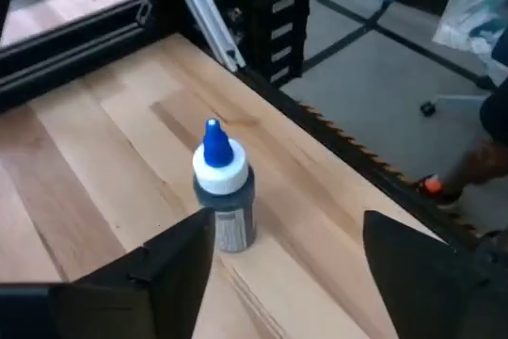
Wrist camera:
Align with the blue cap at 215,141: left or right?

left

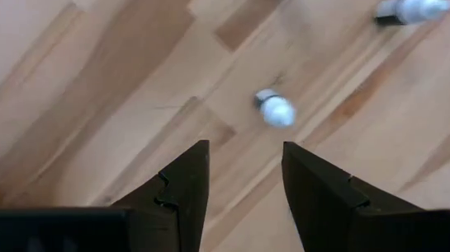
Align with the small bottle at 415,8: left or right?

right

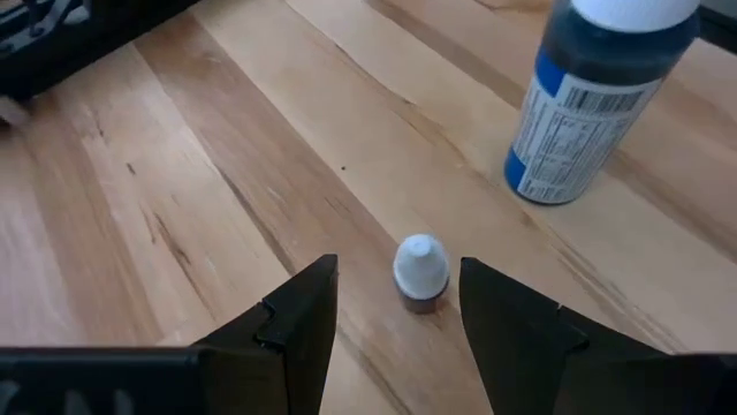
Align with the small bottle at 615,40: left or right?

right

